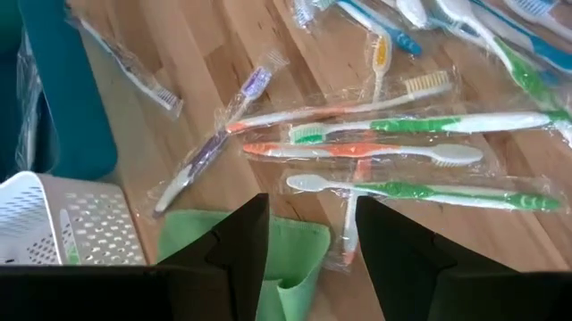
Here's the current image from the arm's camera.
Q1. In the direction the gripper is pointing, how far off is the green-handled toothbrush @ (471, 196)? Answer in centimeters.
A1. 8.7 cm.

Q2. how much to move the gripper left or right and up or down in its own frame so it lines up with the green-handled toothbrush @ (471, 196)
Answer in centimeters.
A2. Right by 12.0 cm, then down by 3.6 cm.

